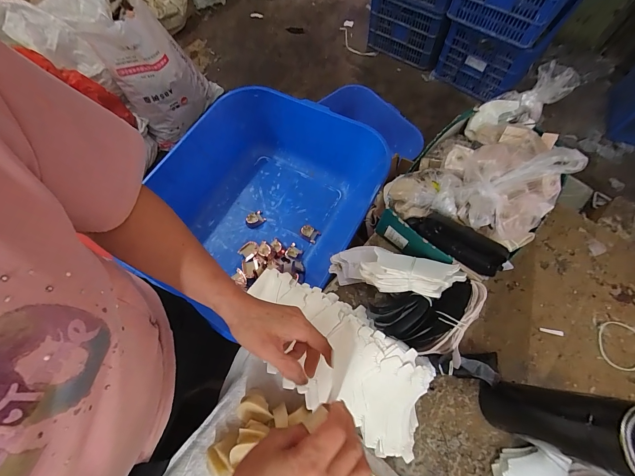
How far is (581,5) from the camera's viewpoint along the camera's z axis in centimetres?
162.3

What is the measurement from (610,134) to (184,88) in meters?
2.041

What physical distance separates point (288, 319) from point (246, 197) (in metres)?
0.621

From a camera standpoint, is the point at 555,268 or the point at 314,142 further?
the point at 314,142

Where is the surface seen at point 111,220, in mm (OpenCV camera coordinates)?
(-194, -17, 268)

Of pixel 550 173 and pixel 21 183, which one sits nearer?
pixel 21 183

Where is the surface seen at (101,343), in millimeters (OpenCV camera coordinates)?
(-146, 71, 194)

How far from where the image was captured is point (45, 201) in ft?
0.562

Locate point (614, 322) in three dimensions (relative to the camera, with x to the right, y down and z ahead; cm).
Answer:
(47.0, 13.3, 47.6)

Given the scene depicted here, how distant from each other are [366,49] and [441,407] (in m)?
1.950

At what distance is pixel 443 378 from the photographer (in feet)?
1.473

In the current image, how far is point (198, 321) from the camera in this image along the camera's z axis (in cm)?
68.4

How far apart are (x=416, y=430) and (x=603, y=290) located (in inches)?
15.35

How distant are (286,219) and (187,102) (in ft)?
3.132

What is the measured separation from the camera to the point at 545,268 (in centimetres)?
51.3

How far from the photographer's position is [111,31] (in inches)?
43.55

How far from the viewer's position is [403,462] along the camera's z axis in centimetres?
41.4

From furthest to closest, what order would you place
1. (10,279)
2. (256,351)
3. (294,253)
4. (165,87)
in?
(165,87) > (294,253) > (256,351) > (10,279)

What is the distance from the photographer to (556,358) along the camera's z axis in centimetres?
45.9

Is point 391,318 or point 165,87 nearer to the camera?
point 391,318

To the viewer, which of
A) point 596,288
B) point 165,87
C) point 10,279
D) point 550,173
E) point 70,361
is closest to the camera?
point 10,279

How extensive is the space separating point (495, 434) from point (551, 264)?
29.4cm

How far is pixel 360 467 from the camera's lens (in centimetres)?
25.0
